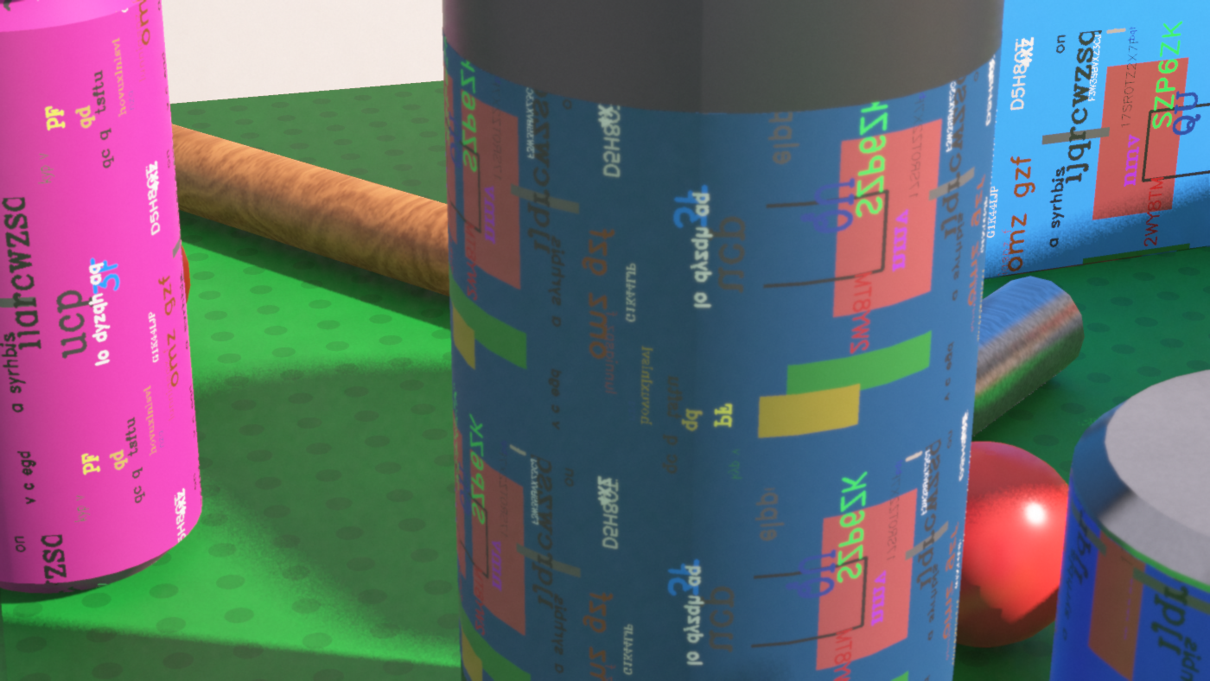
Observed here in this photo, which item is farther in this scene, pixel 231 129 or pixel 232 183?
pixel 231 129

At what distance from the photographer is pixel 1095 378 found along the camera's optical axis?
1.982 feet

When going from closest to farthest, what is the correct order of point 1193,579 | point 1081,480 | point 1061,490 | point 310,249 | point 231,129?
point 1193,579 → point 1081,480 → point 1061,490 → point 310,249 → point 231,129

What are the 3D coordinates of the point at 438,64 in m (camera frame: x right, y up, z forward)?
(-0.075, 0.124, 1.035)

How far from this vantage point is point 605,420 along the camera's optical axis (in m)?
0.35

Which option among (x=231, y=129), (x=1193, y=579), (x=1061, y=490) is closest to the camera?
(x=1193, y=579)

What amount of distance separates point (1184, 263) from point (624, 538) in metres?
0.36

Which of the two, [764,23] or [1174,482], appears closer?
[1174,482]

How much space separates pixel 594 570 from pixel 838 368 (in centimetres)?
5.1

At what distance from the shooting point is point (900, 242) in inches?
13.40

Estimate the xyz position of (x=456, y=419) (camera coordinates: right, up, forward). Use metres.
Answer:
(-0.025, -0.013, 0.382)

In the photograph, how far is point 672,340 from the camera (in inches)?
13.35

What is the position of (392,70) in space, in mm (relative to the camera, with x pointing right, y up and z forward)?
(-95, 121, 1029)

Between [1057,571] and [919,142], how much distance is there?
0.16m

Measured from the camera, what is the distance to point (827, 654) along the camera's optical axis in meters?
0.36

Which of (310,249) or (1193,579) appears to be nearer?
(1193,579)

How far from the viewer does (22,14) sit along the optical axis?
44.7cm

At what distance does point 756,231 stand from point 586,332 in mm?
31

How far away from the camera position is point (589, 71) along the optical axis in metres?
0.33

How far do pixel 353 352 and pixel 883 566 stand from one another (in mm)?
279

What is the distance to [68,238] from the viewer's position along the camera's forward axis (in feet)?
1.53

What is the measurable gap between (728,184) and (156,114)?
18.6 cm

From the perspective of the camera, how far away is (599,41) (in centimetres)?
32.4
